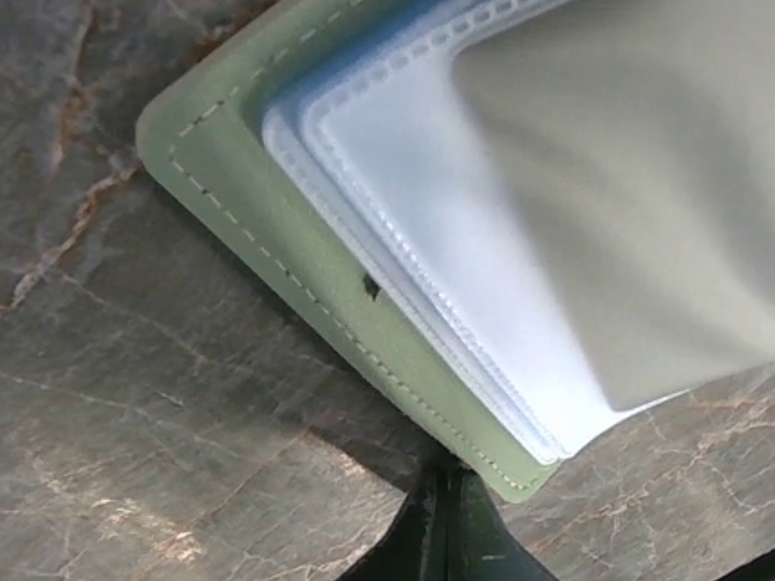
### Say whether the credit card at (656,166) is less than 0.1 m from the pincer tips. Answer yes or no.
Yes

